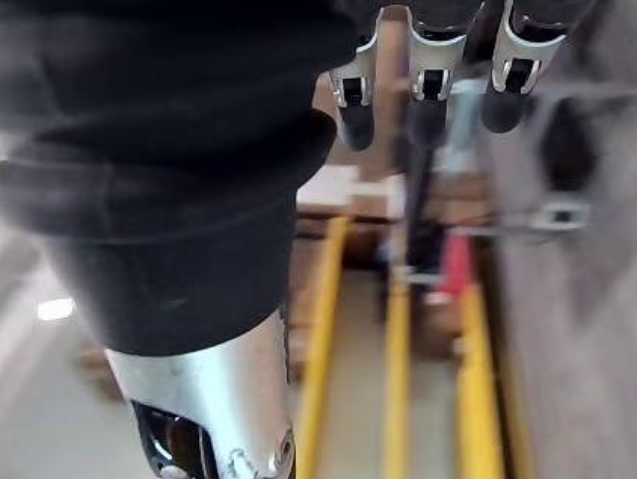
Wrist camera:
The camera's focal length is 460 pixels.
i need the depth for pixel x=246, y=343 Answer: 4.4 inches
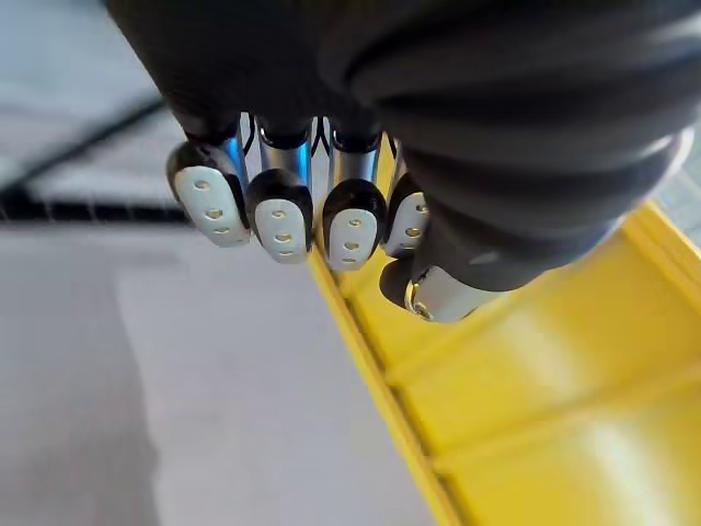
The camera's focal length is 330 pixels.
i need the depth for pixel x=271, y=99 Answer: 2.8 inches
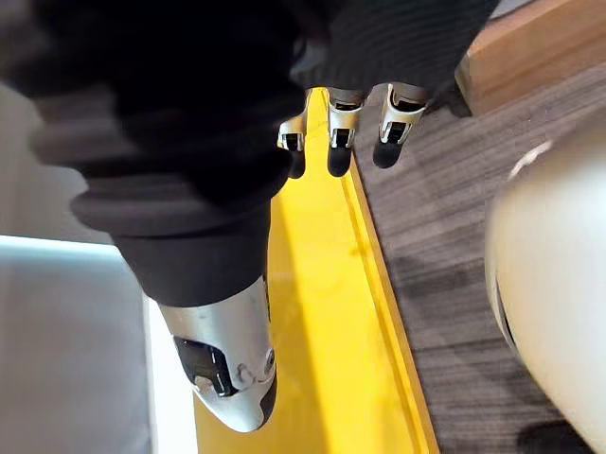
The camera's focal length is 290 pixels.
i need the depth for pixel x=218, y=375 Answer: 3.0 inches
